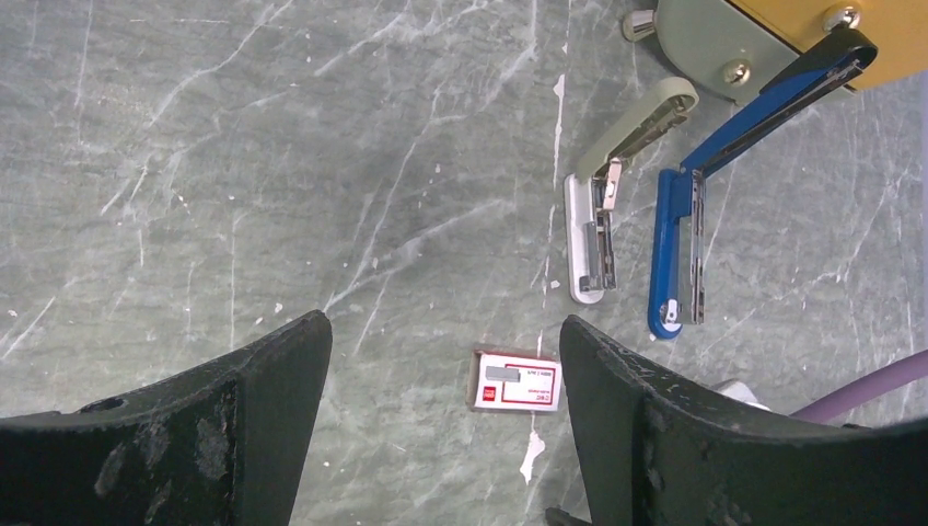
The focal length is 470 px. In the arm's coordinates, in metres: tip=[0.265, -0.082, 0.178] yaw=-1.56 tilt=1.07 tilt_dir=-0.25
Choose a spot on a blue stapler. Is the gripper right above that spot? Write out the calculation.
Blue stapler: pixel (836, 59)
Where the gripper would land: (338, 322)
Gap right in the picture ≈ 0.295 m
Gap up in the picture ≈ 0.181 m
Picture right, in the arm's axes = (cos(yaw), sin(yaw)) = (cos(-1.56), sin(-1.56)) = (0.011, -1.000)
Picture up, in the arm's axes = (-sin(yaw), cos(yaw)) = (1.000, 0.011)
Move = gap right × picture right + gap up × picture up = 0.295 × (0.011, -1.000) + 0.181 × (1.000, 0.011) = (0.184, -0.293) m
Goal = tip + move = (0.265, -0.082) + (0.184, -0.293) = (0.449, -0.375) m
Distance to move = √(0.184² + (-0.293)²) = 0.346 m
Lined up (within 0.02 m)? 0.346 ≥ 0.02, so no
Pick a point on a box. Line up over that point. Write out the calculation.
Box: pixel (513, 384)
Where the gripper would land: (338, 322)
Gap right in the picture ≈ 0.122 m
Gap up in the picture ≈ -0.041 m
Picture right, in the arm's axes = (cos(yaw), sin(yaw)) = (cos(-1.56), sin(-1.56)) = (0.011, -1.000)
Picture up, in the arm's axes = (-sin(yaw), cos(yaw)) = (1.000, 0.011)
Move = gap right × picture right + gap up × picture up = 0.122 × (0.011, -1.000) + (-0.041) × (1.000, 0.011) = (-0.040, -0.122) m
Goal = tip + move = (0.265, -0.082) + (-0.040, -0.122) = (0.225, -0.204) m
Distance to move = √((-0.040)² + (-0.122)²) = 0.128 m
Lined up before the move (within 0.02 m)? 0.128 ≥ 0.02, so no
